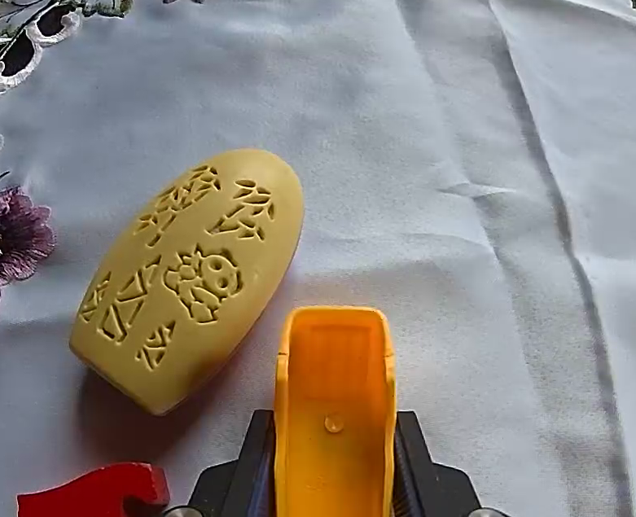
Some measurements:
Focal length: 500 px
- In this picture, how far from the camera is the spot at pixel x=407, y=128, in m?
- 0.166m
- what depth is the spot at pixel x=146, y=320 at
I need it in m.
- 0.106m
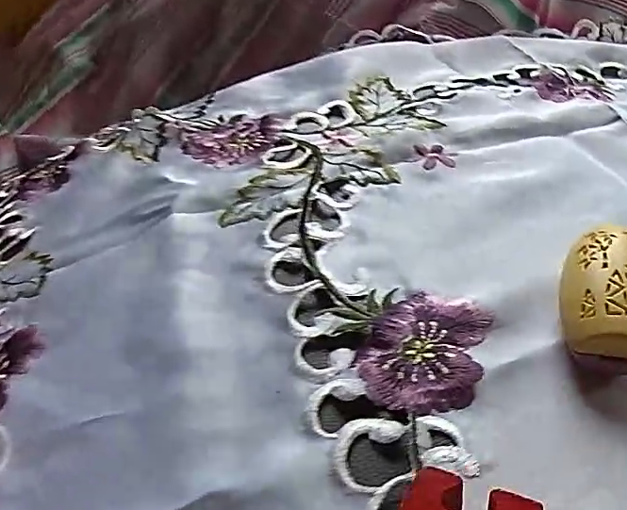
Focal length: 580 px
- In this picture, how far from the camera is the spot at pixel x=203, y=407, in m?
- 0.194m
- what depth is the spot at pixel x=158, y=238 at
I need it in m.
- 0.283m
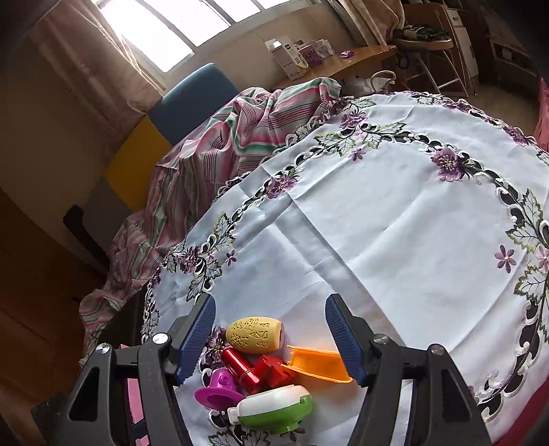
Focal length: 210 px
- In this picture, how far from the camera is the spot at pixel x=378, y=254, in m?
- 0.200m
- what depth is the spot at pixel x=397, y=214 at
I need it in m.
- 0.209m
